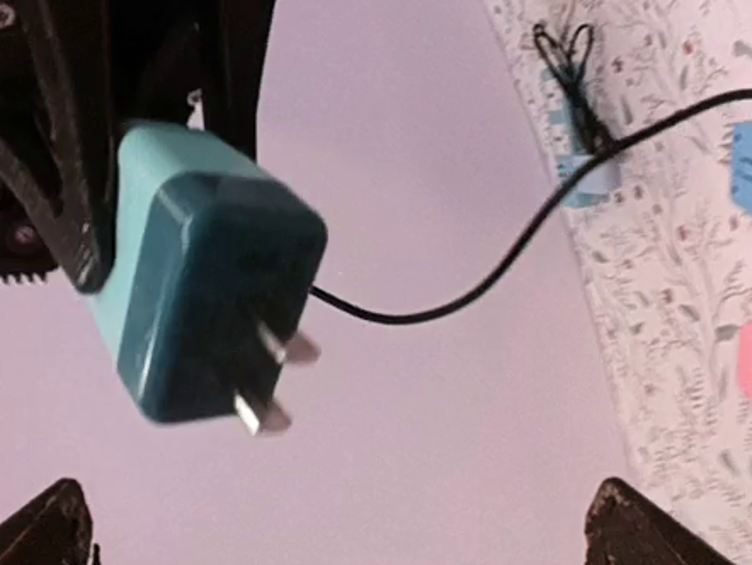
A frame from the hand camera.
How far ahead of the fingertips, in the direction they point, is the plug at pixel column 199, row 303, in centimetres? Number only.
0.8
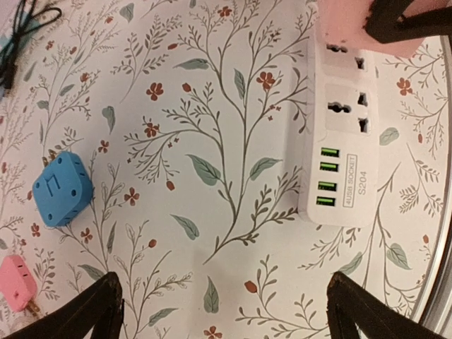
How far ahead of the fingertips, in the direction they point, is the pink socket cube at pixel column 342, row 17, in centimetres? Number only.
5.2
